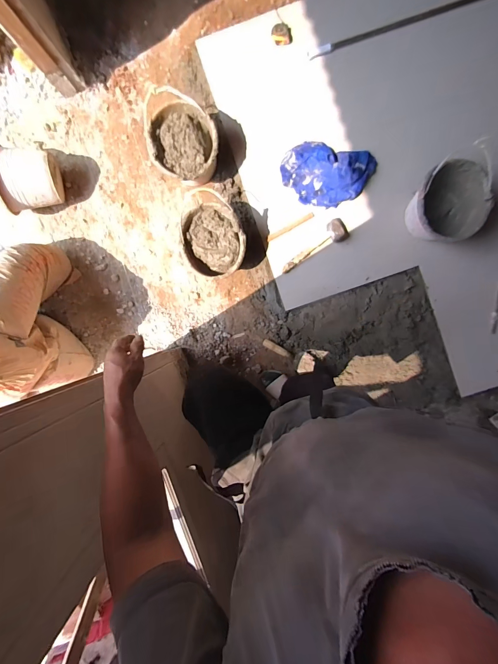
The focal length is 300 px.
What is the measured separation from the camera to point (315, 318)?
1336 mm

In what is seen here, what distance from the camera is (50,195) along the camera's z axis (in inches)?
48.80

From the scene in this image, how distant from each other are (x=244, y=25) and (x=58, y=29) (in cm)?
76.5

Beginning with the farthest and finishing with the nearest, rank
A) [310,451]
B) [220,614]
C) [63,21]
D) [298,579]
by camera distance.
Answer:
[63,21] → [310,451] → [220,614] → [298,579]

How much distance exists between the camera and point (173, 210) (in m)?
1.344

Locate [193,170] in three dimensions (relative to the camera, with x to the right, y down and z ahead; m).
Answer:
(-0.208, -0.610, 1.143)

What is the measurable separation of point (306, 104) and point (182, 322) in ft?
3.491

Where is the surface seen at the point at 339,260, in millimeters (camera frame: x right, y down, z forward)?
(388, -306, 1304)

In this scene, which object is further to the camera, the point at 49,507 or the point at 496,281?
the point at 496,281

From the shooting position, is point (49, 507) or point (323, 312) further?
point (323, 312)

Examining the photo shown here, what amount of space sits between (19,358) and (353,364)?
1243 millimetres

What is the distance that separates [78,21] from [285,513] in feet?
6.331

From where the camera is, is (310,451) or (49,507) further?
(49,507)

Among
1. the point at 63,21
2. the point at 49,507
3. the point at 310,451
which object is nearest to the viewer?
the point at 310,451

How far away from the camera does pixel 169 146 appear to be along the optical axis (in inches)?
45.76

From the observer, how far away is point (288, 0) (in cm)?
127.3

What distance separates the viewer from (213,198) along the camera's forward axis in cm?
132.3

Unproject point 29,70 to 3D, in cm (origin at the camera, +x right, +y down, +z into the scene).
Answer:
(-92.5, -109.9, 127.6)

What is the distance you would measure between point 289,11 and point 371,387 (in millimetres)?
1608

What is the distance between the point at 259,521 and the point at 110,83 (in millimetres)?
1743

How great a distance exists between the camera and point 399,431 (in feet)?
1.033

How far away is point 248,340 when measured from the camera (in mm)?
1368

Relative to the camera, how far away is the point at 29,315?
106.7 cm
